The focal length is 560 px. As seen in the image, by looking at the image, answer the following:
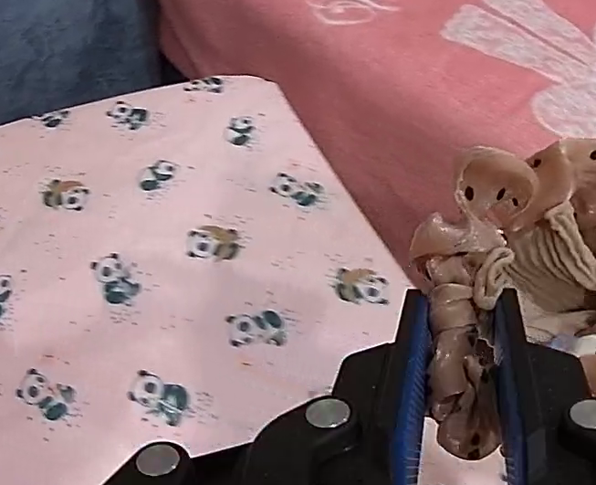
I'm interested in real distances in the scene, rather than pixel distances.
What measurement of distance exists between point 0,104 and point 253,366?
1.500 feet

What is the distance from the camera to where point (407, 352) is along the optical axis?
0.093 meters

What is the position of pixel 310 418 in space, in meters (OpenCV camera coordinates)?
(0.001, 0.026, 0.080)

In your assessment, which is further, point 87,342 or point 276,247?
point 276,247

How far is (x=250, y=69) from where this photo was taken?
557 mm

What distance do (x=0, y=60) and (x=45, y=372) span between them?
0.398 meters

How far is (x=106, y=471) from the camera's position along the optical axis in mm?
277

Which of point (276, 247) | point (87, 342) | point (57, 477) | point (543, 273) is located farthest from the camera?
point (276, 247)

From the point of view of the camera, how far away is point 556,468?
2.56 inches

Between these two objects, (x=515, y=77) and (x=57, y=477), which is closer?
(x=57, y=477)

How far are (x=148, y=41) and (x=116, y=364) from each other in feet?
1.715

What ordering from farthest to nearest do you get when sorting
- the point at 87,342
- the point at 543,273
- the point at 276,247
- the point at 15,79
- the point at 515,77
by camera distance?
1. the point at 15,79
2. the point at 515,77
3. the point at 276,247
4. the point at 87,342
5. the point at 543,273

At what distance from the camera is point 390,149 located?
484 millimetres

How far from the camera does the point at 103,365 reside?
0.313 m

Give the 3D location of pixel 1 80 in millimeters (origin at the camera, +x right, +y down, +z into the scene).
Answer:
(-348, -159, 555)

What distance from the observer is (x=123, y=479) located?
72 millimetres

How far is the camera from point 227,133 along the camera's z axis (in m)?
0.430

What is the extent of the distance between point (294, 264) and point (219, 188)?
0.080 metres

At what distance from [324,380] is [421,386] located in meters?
0.234

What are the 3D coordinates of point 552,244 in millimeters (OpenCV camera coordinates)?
(56, 1, 116)

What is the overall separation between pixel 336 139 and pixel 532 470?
0.478m

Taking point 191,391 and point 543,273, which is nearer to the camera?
point 543,273

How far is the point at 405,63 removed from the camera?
0.443m
